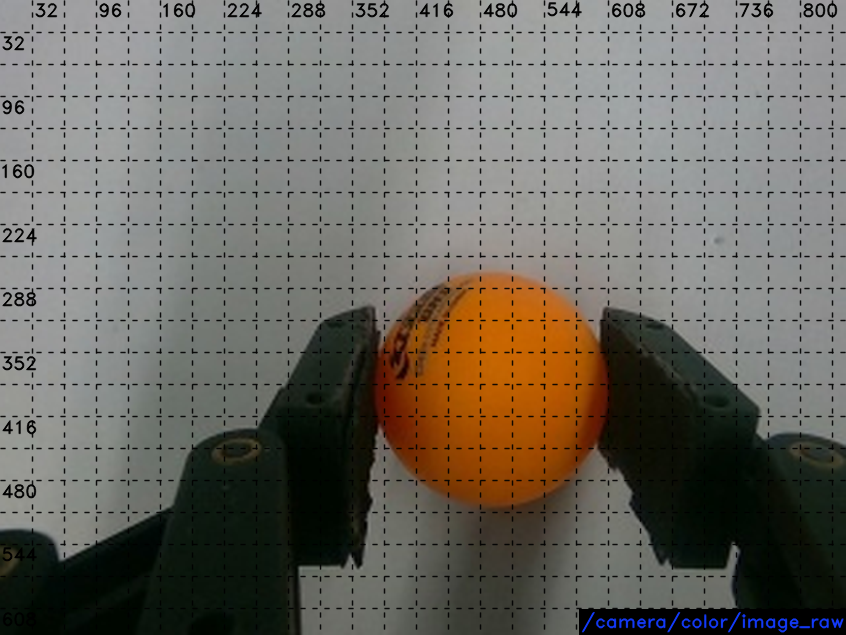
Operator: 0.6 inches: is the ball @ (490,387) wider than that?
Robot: yes
